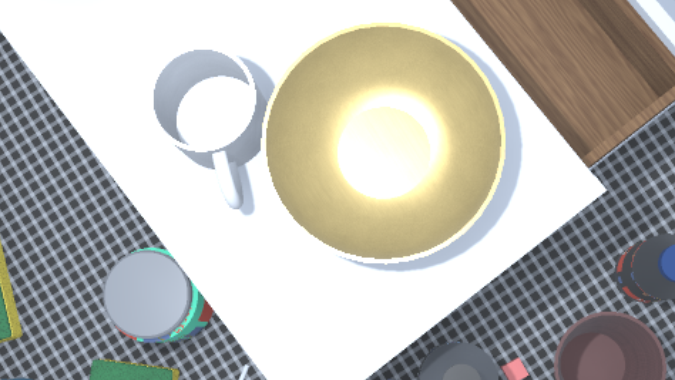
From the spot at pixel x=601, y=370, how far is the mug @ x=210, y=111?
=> roughly 437mm
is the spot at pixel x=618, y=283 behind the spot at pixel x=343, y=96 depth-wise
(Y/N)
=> Y
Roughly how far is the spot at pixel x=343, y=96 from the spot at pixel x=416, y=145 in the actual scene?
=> roughly 64mm
